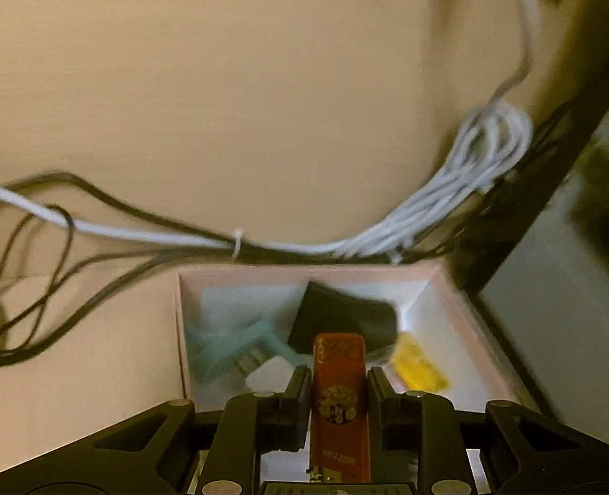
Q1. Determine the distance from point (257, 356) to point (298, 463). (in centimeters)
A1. 7.5 cm

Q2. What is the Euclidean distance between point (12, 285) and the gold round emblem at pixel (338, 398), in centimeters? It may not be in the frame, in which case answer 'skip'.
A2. 27.7 cm

